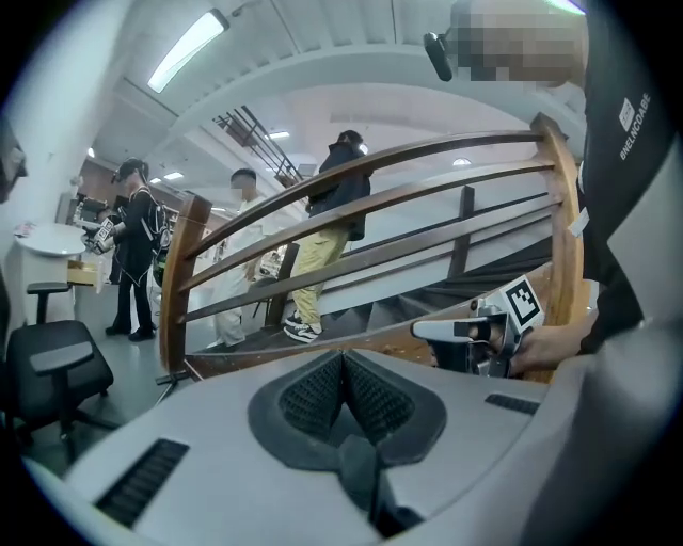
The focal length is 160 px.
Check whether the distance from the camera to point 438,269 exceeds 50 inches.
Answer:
yep
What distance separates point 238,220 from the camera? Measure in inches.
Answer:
Approximately 26.9 inches.
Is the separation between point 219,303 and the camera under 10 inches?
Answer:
nope
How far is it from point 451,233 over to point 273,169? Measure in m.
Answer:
About 4.726 metres apart.
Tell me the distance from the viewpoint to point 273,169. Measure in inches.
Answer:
That's 148.6 inches.
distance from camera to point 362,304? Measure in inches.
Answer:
I'd say 74.9 inches.
